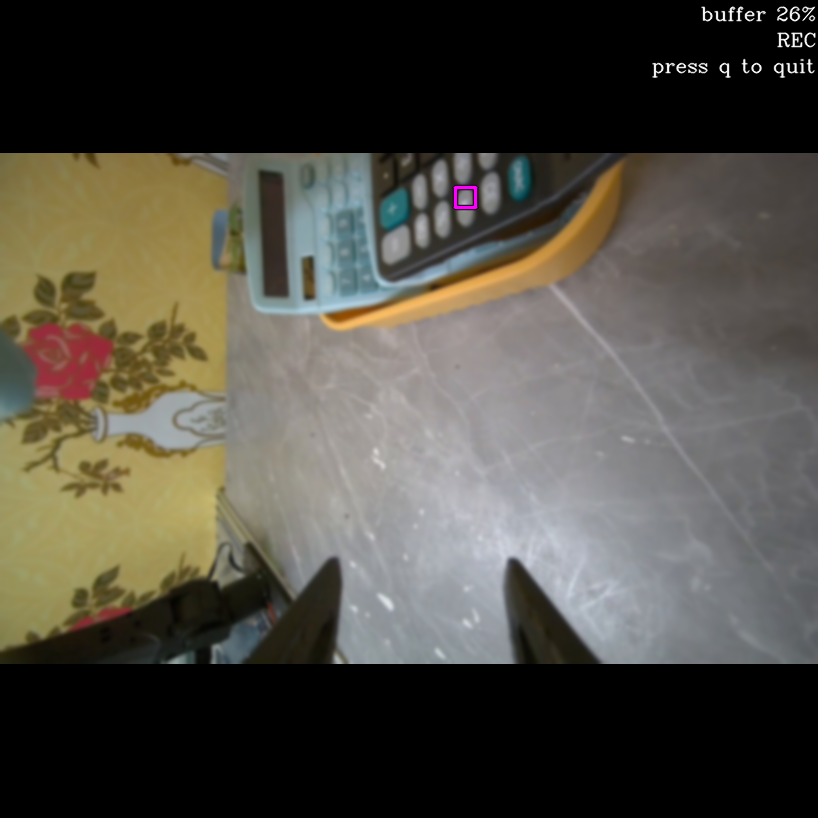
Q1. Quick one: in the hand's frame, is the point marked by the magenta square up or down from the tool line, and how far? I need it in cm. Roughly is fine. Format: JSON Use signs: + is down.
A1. {"down_cm": -11}

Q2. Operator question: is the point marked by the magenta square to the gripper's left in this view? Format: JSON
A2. {"value": false}

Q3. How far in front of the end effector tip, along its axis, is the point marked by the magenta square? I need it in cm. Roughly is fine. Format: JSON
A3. {"value_cm": 12}

